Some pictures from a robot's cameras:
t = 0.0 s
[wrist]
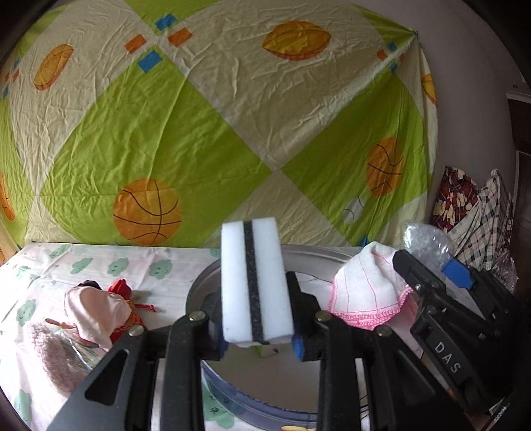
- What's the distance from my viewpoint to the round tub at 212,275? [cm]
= 25.8
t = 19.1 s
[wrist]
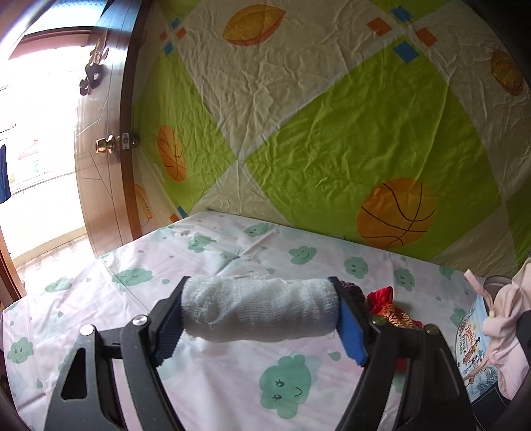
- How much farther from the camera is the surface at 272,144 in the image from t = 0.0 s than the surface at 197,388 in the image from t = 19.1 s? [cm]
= 22.6
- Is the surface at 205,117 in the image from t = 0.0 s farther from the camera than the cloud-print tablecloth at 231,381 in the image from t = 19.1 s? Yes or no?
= Yes
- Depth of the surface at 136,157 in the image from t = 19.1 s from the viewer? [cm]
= 61.8
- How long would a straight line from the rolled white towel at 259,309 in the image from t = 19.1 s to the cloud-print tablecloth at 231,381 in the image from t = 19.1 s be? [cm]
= 11.3
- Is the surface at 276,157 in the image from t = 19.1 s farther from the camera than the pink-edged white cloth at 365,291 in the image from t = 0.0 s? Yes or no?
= Yes
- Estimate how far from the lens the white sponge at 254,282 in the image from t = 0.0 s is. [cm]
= 8.2
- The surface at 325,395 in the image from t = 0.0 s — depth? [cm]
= 4.1
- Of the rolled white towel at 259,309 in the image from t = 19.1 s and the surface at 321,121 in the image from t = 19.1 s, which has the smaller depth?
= rolled white towel at 259,309 in the image from t = 19.1 s
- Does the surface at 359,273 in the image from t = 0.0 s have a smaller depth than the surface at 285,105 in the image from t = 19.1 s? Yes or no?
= Yes
